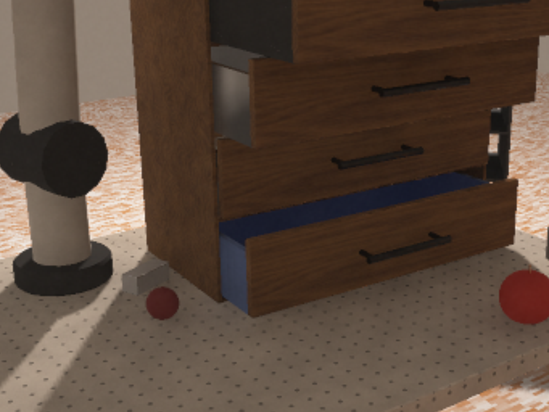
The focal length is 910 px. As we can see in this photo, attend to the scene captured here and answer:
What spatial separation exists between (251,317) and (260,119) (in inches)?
10.46

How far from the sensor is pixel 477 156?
139.8 cm

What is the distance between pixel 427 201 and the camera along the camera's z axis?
1276mm

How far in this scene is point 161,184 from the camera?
4.366ft

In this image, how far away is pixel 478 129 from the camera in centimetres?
138.4

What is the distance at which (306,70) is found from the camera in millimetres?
1087

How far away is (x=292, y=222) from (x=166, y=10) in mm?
422

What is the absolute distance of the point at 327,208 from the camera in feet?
4.91

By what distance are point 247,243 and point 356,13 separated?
328 mm

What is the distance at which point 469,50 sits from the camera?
1211 mm

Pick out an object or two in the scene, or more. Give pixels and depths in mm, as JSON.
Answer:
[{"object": "ball", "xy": [161, 303], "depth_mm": 1169}]

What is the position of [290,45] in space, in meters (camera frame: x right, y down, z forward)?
(0.018, -0.172, 0.974)

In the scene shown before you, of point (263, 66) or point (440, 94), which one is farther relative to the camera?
point (440, 94)

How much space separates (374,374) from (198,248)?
337 mm

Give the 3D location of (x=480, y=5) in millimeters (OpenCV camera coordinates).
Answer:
(236, -230, 1026)

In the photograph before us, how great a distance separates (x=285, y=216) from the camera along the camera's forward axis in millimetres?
1457
